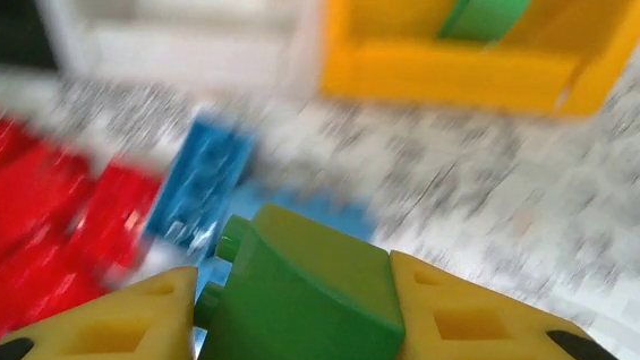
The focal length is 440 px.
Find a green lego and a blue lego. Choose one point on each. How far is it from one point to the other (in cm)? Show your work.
Green lego: pixel (304, 316), depth: about 7.1 cm
Blue lego: pixel (188, 214), depth: about 20.1 cm
Offset in the image plane: about 4.7 cm
Depth offset = 20.1 - 7.1 = 13.0 cm
Straight-line distance = sqrt(offset in the image plane^2 + depth offset^2) = sqrt(4.7^2 + 13.0^2) = 13.8 cm
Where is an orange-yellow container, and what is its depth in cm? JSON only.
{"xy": [561, 60], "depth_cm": 17.9}
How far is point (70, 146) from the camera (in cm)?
23.8
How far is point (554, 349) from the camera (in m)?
0.059
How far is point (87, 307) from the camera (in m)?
0.072
